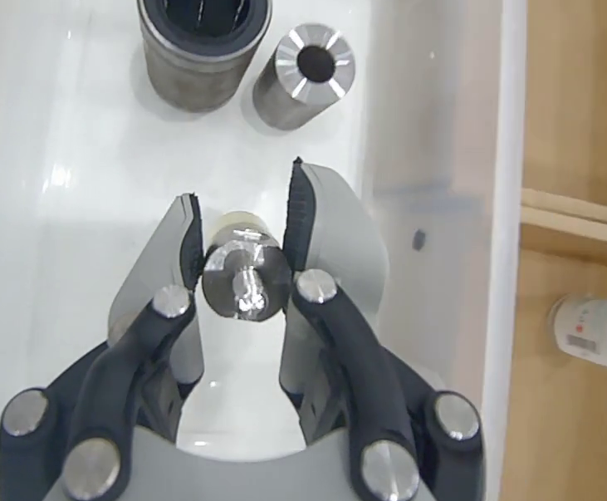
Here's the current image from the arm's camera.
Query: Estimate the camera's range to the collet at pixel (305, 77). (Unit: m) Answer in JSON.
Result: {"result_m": 0.172}
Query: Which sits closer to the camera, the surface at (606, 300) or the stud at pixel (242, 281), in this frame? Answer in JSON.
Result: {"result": "stud at pixel (242, 281)"}
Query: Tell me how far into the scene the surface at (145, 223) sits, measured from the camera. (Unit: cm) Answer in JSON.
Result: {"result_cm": 20.0}
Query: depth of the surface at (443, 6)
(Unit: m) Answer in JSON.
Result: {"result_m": 0.178}
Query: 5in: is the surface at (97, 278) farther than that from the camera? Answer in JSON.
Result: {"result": true}
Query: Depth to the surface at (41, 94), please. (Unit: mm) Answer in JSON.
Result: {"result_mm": 177}
